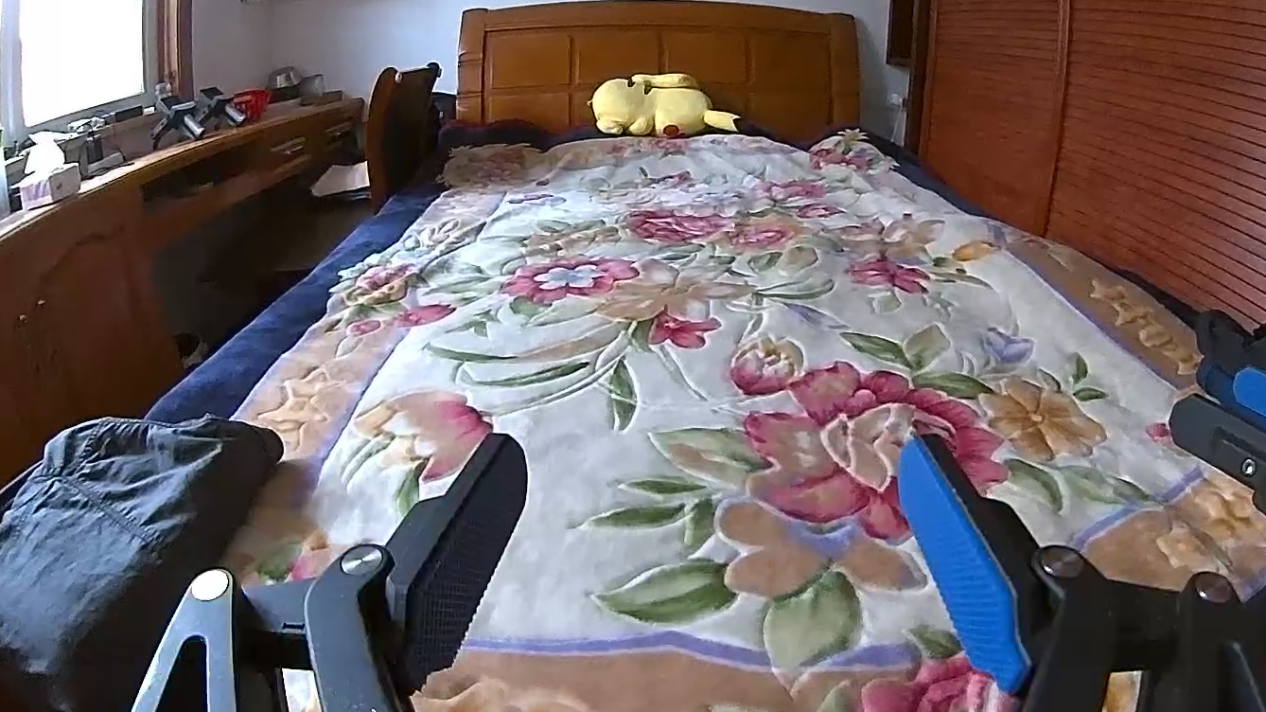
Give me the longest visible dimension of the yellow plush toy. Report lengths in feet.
about 1.2 feet
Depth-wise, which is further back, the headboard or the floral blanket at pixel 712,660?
the headboard
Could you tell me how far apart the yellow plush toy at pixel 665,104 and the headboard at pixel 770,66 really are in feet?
about 1.6 feet
